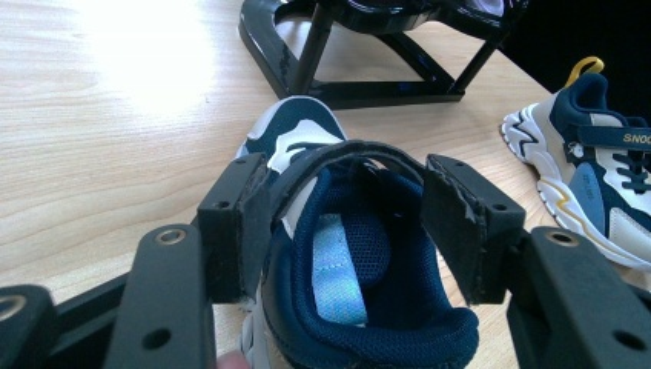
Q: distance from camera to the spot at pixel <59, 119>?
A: Roughly 212 millimeters
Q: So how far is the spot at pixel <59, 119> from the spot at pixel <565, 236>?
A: Roughly 269 millimeters
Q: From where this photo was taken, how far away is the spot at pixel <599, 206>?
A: Roughly 315 millimeters
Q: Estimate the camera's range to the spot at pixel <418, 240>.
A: Roughly 140 millimeters
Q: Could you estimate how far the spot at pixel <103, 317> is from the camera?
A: Roughly 66 millimeters
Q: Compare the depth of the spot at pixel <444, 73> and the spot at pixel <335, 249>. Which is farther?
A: The spot at pixel <444, 73>
